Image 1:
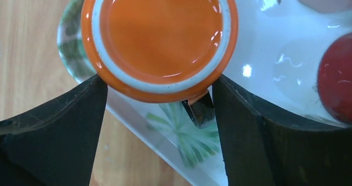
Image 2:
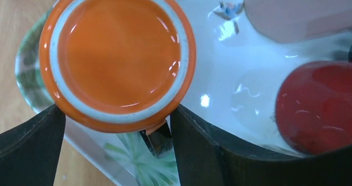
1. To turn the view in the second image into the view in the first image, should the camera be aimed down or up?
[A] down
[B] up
A
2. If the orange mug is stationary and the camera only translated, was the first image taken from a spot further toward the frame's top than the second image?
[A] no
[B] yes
A
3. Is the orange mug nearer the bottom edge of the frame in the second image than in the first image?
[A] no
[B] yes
B
